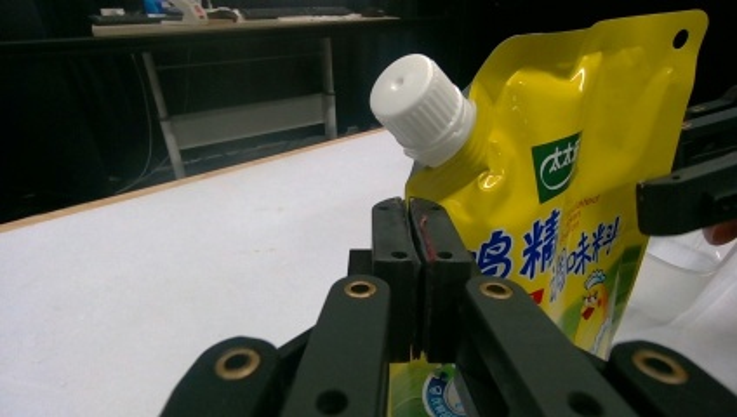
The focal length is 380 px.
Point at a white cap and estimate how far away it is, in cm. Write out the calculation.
Position in the image: (423, 108)
Opposite edges: (395, 135), (450, 82)
Apparent size = √((450 - 395)² + (135 - 82)²) = 76 px
Actual size ≈ 2.0 cm
Distance = focal length · actual size / apparent size = 380 · 2.0 / 76 = 10.0 cm
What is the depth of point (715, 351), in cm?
25.2
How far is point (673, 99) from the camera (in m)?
0.148
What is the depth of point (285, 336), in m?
0.262
